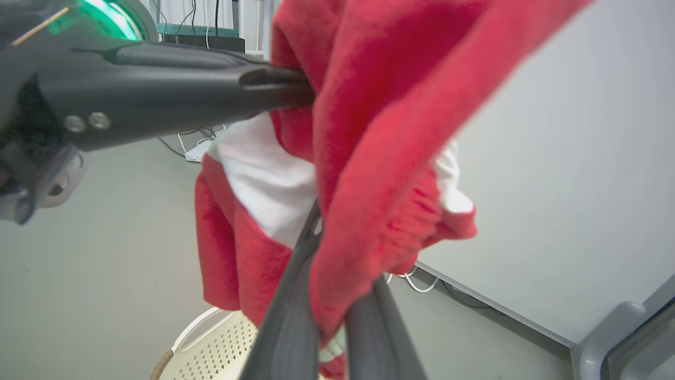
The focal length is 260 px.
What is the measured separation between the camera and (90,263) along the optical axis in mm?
646

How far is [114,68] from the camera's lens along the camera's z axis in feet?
0.21

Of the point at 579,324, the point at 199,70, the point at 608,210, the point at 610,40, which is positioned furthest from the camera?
the point at 579,324

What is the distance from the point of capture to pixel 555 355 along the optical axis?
0.59 meters

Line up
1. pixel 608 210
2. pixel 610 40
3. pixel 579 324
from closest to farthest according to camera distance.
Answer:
pixel 610 40 < pixel 608 210 < pixel 579 324

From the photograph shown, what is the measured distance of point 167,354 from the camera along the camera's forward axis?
1.186ft

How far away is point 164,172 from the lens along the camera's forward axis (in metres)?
1.06

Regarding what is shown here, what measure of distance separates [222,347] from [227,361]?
1.84 inches

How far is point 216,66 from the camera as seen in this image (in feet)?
0.25

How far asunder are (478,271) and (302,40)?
691 millimetres

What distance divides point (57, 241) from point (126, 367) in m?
0.49

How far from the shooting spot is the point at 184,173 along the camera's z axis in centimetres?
106.8

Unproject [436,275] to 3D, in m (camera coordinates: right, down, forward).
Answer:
(0.274, 0.235, 0.688)

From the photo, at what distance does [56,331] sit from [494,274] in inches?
37.92

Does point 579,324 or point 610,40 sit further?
point 579,324

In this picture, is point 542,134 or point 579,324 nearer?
point 542,134

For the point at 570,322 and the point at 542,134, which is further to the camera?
the point at 570,322

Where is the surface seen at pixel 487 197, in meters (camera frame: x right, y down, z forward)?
(0.325, 0.020, 0.545)

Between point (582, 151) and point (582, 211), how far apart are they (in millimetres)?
115

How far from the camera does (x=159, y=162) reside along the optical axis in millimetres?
1126

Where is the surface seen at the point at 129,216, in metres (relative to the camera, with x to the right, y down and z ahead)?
(-0.663, 0.090, 0.816)

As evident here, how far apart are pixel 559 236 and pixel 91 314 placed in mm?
995

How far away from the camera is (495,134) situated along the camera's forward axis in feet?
1.63
